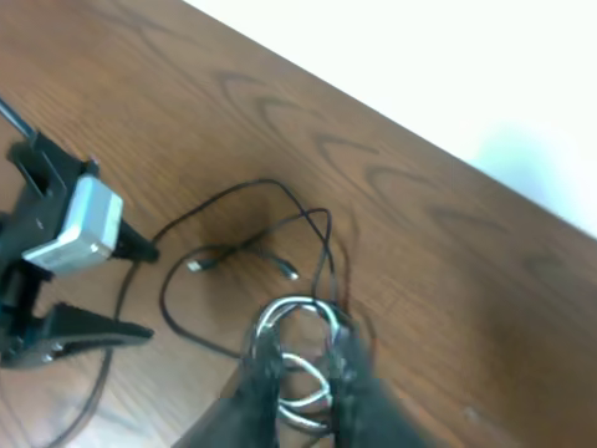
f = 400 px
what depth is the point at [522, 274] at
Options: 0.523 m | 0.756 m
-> 0.523 m
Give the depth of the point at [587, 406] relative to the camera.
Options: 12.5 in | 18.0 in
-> 18.0 in
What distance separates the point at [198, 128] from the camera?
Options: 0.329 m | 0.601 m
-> 0.601 m
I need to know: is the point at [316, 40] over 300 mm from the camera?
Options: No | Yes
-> Yes
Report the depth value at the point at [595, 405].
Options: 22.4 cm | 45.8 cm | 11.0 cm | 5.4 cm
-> 45.8 cm
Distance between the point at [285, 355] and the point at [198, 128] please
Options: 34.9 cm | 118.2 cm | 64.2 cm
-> 34.9 cm
